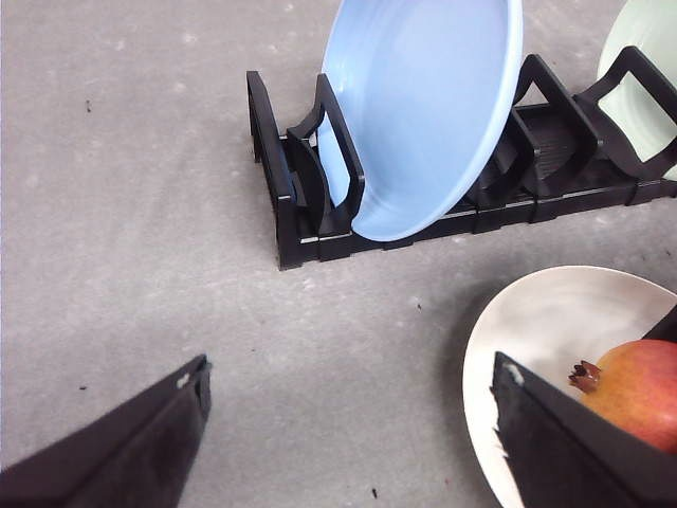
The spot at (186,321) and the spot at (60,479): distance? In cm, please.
25.6 cm
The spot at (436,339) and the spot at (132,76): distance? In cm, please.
36.0 cm
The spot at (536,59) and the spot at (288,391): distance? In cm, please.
31.8 cm
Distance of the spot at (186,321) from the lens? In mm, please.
319 mm
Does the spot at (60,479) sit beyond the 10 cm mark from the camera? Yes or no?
no
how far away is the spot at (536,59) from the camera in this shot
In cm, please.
38.7 cm
